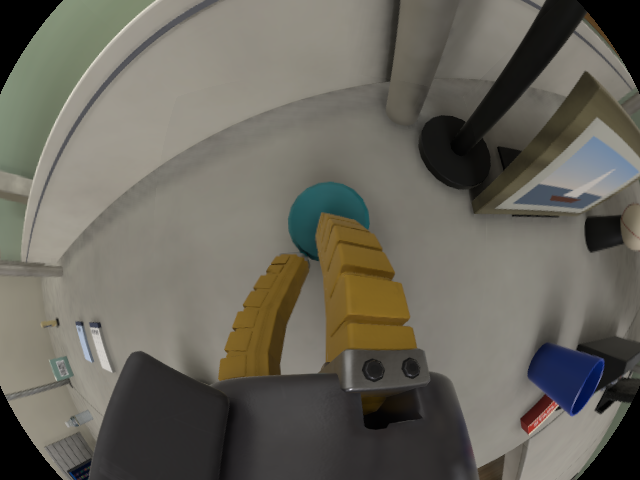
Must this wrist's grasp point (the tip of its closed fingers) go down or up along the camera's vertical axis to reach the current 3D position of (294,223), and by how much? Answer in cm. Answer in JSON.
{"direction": "up", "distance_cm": 2.2}

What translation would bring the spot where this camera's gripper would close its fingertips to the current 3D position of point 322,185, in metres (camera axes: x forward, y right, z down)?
(0.003, 0.000, -0.049)

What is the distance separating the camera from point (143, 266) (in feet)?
0.898

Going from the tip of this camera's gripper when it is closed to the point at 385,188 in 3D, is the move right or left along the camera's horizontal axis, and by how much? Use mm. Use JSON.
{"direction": "right", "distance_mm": 72}

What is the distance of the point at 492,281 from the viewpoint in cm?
19.4

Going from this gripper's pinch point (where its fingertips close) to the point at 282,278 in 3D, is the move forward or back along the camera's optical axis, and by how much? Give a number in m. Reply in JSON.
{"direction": "back", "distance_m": 0.020}

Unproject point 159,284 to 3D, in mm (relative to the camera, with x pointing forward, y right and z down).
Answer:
(264, -255, 71)

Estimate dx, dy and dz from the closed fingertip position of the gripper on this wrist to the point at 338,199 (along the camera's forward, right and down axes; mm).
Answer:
(0, 11, -39)

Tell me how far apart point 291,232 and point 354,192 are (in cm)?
5.1

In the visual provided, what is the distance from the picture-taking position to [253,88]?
177 mm

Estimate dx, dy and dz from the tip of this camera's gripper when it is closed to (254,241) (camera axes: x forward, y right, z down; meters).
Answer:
(0.101, -0.079, -0.009)

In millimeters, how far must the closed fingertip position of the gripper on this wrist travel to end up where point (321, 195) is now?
42

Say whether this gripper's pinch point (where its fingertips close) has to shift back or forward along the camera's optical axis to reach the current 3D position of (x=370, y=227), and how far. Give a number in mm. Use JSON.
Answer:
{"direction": "forward", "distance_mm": 82}

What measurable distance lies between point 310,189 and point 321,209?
1.7 cm

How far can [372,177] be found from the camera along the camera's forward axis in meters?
0.227

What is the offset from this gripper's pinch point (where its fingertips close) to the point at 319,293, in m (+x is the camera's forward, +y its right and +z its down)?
(0.085, -0.002, 0.047)

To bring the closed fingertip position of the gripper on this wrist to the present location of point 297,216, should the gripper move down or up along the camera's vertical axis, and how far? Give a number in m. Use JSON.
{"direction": "up", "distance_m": 0.027}

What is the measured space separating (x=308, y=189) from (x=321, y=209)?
1.8 cm

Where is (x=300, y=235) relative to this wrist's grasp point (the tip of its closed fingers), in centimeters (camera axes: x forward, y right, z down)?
(0.2, -1.4, -1.4)

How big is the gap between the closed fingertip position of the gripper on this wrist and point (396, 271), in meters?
0.112
